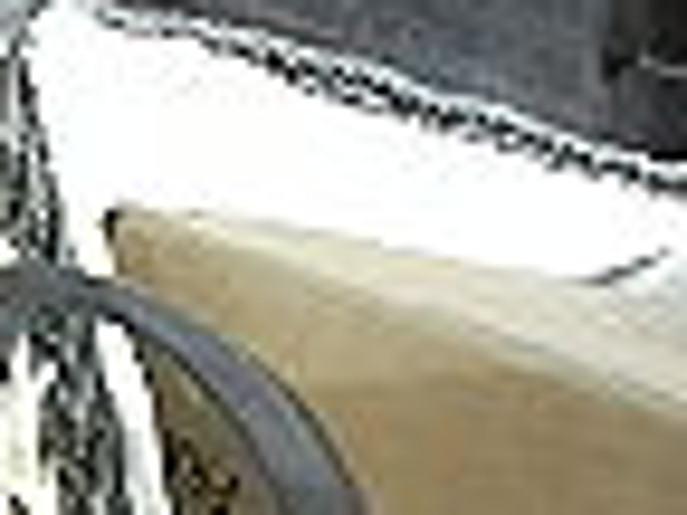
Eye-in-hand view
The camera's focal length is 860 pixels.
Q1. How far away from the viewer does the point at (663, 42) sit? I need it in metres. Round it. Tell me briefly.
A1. The point at (663, 42) sits 2.03m from the camera.

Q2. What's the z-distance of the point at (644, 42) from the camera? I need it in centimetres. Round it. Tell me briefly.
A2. From where the picture was taken, the point at (644, 42) is about 197cm away.

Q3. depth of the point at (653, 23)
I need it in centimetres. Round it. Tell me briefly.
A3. From the lens, the point at (653, 23) is about 201cm away.

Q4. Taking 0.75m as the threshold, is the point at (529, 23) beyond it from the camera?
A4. yes

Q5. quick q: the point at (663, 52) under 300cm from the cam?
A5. yes

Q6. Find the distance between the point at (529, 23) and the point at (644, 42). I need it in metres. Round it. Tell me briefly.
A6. The distance of the point at (529, 23) from the point at (644, 42) is about 0.42m.

